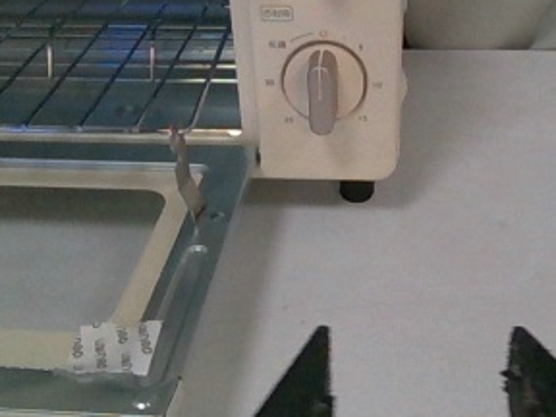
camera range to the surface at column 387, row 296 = 33 centimetres
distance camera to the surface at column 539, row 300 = 32 centimetres
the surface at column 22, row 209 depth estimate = 40 centimetres
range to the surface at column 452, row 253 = 35 centimetres
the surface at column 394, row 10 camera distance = 30 centimetres
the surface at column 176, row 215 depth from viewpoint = 32 centimetres
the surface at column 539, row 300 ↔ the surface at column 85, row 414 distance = 19 centimetres
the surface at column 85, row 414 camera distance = 23 centimetres
